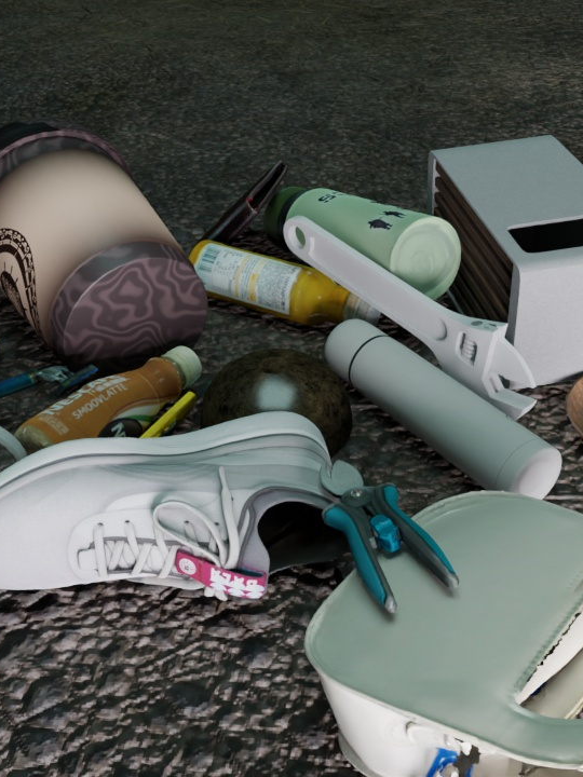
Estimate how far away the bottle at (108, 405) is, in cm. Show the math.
Edge pixels: (21, 443), (202, 369)
Actual size ≈ 15.2 cm
Size in the image = √((202 − 21)² + (443 − 369)²) = 196 px
Focal length ≈ 990 px
Distance from the camera = focal length × actual size / size in the image = 990 × 15.2 / 196 = 76.8 cm
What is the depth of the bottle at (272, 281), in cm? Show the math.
Edge pixels: (192, 263), (379, 314)
Actual size ≈ 17.9 cm
Size in the image = √((379 − 192)² + (314 − 263)²) = 194 px
Distance from the camera = focal length × actual size / size in the image = 990 × 17.9 / 194 = 91.3 cm
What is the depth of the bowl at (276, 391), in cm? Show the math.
Edge pixels: (203, 395), (352, 427)
Actual size ≈ 12.0 cm
Size in the image = √((352 − 203)² + (427 − 395)²) = 152 px
Distance from the camera = focal length × actual size / size in the image = 990 × 12.0 / 152 = 78.2 cm
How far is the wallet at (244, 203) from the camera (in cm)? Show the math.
Edge pixels: (202, 242), (282, 161)
Actual size ≈ 11.6 cm
Size in the image = √((282 − 202)² + (242 − 161)²) = 114 px
Distance from the camera = focal length × actual size / size in the image = 990 × 11.6 / 114 = 100.7 cm
